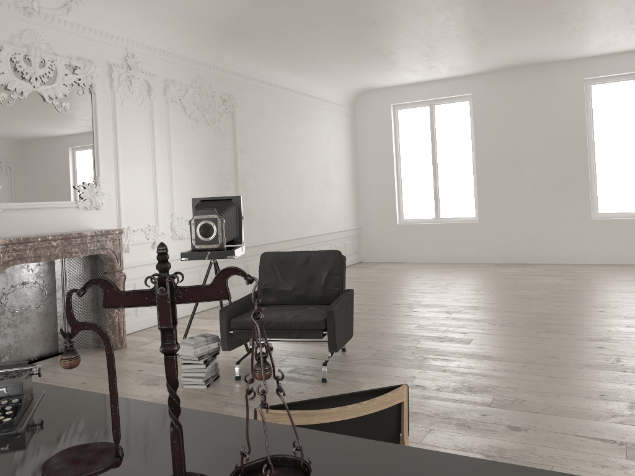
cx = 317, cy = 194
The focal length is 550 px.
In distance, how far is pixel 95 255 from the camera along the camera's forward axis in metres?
5.76

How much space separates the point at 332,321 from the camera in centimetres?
426

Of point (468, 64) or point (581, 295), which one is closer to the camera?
point (581, 295)

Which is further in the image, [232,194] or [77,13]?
[232,194]

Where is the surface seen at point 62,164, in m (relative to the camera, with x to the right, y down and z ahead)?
(-2.64, -0.31, 5.69)

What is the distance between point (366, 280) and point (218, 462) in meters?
8.48

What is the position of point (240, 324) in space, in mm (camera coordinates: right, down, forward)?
(-621, 1049, 4413)

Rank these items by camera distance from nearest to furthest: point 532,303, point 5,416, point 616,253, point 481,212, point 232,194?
point 5,416 → point 532,303 → point 232,194 → point 616,253 → point 481,212

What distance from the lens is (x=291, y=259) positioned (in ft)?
17.0

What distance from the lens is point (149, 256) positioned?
6.69 meters

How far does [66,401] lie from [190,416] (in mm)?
430

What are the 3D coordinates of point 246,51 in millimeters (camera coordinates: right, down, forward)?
(-1082, -2170, 8350)

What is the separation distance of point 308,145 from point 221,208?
526cm

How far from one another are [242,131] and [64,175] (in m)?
3.28

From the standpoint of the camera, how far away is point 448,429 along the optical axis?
3344 mm

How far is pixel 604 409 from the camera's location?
11.5 feet

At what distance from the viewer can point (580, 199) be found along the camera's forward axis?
1025cm

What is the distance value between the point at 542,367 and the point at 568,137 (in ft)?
23.1

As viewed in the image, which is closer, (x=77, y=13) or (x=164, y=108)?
(x=77, y=13)

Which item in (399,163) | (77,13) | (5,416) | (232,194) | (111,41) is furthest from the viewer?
(399,163)

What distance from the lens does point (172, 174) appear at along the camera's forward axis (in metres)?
7.07

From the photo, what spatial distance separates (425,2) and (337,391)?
484 cm

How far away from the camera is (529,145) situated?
35.0 feet
